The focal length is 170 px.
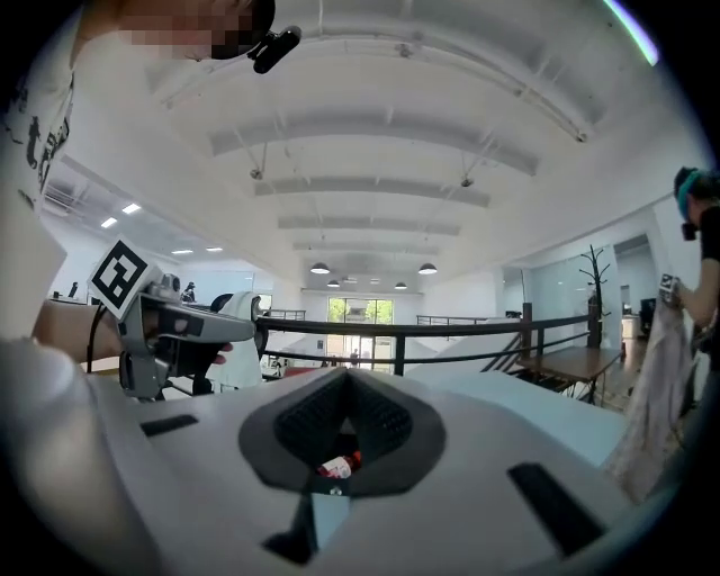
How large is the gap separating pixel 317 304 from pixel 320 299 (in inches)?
7.79

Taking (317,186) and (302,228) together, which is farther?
(302,228)

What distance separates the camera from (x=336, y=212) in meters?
4.008

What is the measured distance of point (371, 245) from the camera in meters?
5.296

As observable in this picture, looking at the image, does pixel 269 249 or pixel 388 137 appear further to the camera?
pixel 269 249

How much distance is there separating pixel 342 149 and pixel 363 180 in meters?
0.827

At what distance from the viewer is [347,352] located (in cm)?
715.5

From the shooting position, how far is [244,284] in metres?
4.793

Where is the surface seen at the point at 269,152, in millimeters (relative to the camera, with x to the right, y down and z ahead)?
(-1415, -2225, 2200)

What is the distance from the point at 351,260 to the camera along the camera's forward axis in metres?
6.136

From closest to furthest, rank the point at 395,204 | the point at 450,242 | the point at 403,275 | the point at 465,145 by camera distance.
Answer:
the point at 465,145, the point at 395,204, the point at 450,242, the point at 403,275

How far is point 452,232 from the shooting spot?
429.9cm

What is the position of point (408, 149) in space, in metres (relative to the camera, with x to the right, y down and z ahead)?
(0.847, -2.191, 2.200)

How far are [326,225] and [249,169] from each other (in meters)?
2.270

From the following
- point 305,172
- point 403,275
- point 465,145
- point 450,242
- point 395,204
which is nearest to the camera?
point 465,145

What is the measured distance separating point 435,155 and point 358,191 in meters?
1.557

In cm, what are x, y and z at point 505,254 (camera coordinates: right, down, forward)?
(312.4, -67.7, 284.3)

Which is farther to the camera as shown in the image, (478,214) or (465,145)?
(478,214)

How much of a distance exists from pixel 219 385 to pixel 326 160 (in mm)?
3252

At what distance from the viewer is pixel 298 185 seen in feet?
9.998

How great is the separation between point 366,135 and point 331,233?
3.145m

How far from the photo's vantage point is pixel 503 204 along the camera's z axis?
2783mm

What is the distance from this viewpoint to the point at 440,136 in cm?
175.7
